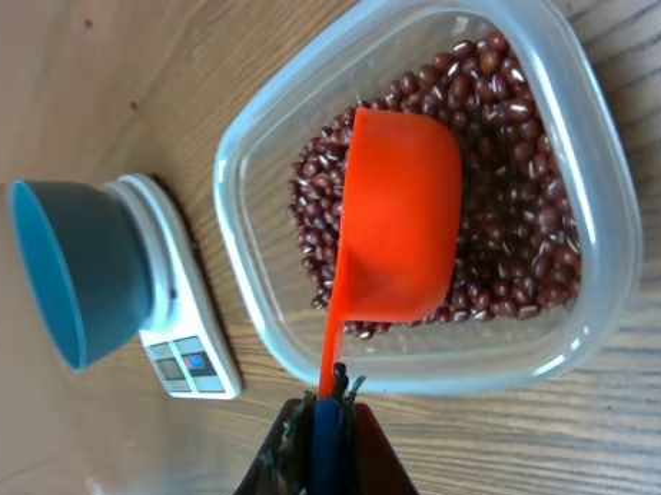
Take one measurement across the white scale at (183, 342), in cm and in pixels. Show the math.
True size ≈ 21.3 cm
Edges: (124, 175), (204, 396)
Size in the image = √((204 - 124)² + (396 - 175)²) = 235 px
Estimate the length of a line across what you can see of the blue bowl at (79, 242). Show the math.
True size ≈ 13.9 cm
Edges: (60, 182), (111, 350)
Size in the image = √((111 - 60)² + (350 - 182)²) = 176 px
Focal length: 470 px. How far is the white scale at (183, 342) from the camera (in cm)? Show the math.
Depth = focal length × true size / size in the image = 470 × 21.3 / 235 = 42.6 cm
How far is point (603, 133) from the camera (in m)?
0.098
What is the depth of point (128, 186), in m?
0.401
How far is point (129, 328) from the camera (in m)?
0.383
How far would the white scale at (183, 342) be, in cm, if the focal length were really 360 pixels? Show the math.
Depth = focal length × true size / size in the image = 360 × 21.3 / 235 = 32.6 cm
